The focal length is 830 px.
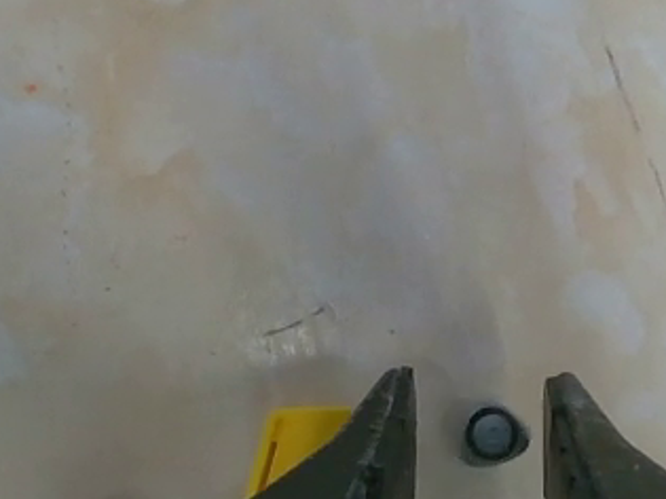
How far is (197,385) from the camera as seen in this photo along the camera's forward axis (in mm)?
154

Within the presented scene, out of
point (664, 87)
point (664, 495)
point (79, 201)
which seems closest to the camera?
point (664, 495)

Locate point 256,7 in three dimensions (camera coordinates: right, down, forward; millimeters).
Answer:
(-14, -45, 162)

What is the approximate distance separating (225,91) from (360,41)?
1.17 inches

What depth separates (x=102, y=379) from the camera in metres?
0.149

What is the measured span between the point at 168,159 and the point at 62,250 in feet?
0.078

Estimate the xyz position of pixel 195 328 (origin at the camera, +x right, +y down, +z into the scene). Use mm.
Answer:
(-24, 14, 155)

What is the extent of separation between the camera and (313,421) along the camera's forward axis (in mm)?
150

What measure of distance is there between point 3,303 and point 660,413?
5.57 inches

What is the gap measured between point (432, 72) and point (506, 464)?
85mm

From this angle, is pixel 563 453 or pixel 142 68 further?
pixel 142 68

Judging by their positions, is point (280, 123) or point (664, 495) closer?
point (664, 495)

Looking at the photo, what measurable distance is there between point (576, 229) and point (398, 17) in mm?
61

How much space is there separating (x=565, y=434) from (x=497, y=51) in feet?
0.325

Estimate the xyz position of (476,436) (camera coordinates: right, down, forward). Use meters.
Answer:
(0.030, 0.039, 0.170)

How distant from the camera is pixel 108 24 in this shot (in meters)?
0.154

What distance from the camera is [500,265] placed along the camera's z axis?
176 millimetres

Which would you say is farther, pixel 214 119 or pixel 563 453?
pixel 214 119

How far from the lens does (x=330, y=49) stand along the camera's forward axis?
0.166 m

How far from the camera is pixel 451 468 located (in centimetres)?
16.9

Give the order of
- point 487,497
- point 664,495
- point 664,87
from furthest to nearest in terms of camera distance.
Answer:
point 664,87
point 487,497
point 664,495

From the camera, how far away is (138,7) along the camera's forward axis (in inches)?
6.12

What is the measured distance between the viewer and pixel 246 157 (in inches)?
6.29
